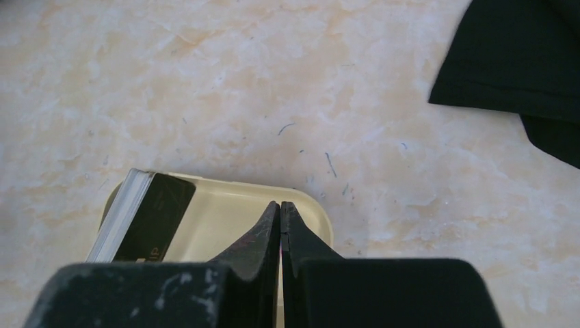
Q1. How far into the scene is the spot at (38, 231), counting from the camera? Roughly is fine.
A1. Around 29cm.

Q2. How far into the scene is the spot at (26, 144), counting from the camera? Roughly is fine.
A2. Around 32cm.

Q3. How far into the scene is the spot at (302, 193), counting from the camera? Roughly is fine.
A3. Around 24cm.

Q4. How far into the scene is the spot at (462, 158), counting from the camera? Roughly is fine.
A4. Around 25cm.

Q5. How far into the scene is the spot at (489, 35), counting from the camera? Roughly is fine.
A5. Around 25cm.

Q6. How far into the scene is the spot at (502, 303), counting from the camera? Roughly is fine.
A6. Around 22cm.

